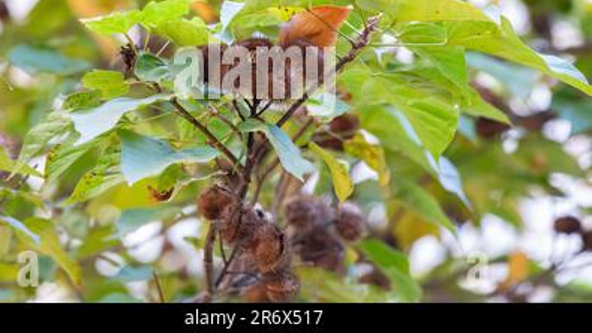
**Depth of the twig located at 209,260 from the viewer? Reply in plain English.**
It's 1.31 metres away.

